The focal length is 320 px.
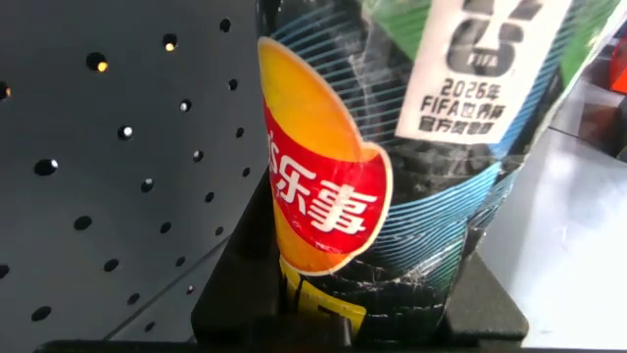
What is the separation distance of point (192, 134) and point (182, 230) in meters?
0.05

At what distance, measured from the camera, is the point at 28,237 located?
0.328 feet

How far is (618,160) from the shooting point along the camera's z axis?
0.39 meters

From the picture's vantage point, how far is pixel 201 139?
142 millimetres

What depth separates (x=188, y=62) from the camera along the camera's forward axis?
121mm

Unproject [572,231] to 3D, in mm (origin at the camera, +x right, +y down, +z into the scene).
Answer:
(239, 46, 291)

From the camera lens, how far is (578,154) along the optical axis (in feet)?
1.31

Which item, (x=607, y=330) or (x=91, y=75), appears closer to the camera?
(x=91, y=75)

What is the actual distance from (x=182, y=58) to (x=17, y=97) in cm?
5.1

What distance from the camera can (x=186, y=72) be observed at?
0.400ft

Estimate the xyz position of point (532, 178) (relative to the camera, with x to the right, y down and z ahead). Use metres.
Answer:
(0.247, -0.004, 0.357)

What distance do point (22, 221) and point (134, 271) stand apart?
0.05 metres

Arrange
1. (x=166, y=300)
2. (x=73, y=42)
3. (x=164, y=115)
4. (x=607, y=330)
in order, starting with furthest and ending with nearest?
(x=607, y=330), (x=166, y=300), (x=164, y=115), (x=73, y=42)

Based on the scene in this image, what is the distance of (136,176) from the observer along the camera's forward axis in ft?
0.40

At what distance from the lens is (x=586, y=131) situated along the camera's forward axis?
43.3cm

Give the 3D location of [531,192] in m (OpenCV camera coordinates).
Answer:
(0.231, 0.011, 0.336)

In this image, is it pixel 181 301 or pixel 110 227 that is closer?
pixel 110 227

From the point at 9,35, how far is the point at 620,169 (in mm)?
534

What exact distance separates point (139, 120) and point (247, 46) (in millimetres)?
57

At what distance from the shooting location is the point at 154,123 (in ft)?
0.39

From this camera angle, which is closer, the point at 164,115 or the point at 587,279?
the point at 164,115

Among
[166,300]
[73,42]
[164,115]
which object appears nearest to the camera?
[73,42]

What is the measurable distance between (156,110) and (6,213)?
2.13 inches
